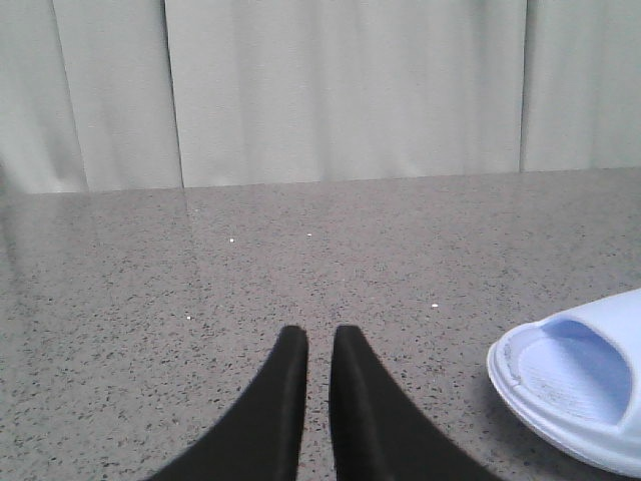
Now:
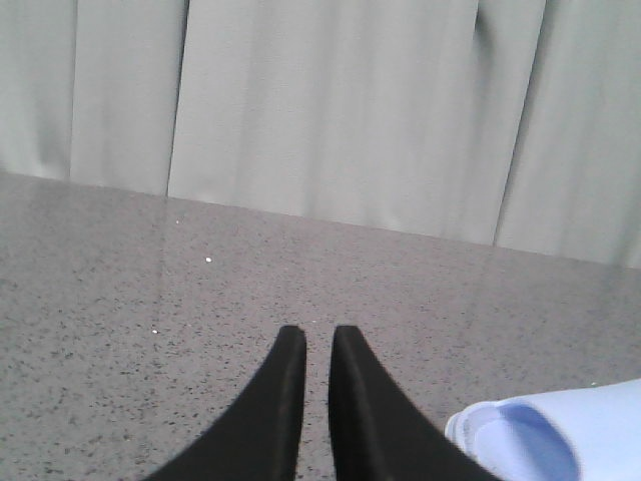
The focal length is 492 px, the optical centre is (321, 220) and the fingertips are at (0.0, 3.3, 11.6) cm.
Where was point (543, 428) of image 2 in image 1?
[592, 339]
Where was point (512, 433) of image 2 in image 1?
[559, 349]
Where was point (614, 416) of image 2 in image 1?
out of view
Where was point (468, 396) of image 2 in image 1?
[511, 322]
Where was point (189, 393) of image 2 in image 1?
[230, 369]
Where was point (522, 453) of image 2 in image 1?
[573, 367]
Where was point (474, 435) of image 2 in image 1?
[517, 357]
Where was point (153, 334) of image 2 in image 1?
[187, 320]
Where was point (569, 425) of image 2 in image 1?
[616, 331]
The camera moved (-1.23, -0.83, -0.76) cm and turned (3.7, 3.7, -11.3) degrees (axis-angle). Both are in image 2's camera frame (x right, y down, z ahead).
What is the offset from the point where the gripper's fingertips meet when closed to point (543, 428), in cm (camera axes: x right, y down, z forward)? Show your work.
Match in image 1: (592, 339)
Lens distortion: small
Corrected for the turn = (592, 339) rotated by (-3.7, -3.7, 11.3) degrees = (526, 416)
Parallax in x = 526 - 543 = -17 px
Pixels from centre = 526 - 321 = 205 px
Depth = (focal length * move right - pixels from centre * move ahead) / parallax = (492 * (-1.23) - 205 * (-0.76)) / (-17) = (-605.16 - (-155.8)) / (-17) = -449.36 / (-17) = 26.4 cm
Right of the camera: about 11.8 cm
Down from the camera: about 11.0 cm
Offset = (right, down, depth) - fingertips = (11.8, 11.0, 26.4) - (0.0, 3.3, 11.6) = (11.8, 7.7, 14.8) cm
Would closing now pinch that exact spot? no
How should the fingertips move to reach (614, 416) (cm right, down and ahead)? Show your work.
Match in image 1: out of view, so can't triangulate
Depth: about 23.8 cm
Right of the camera: about 14.0 cm
Down from the camera: about 9.3 cm
Offset = (right, down, depth) - fingertips = (14.0, 9.3, 23.8) - (0.0, 3.3, 11.6) = (14.0, 6.0, 12.2) cm
Would closing now pinch that exact spot? no
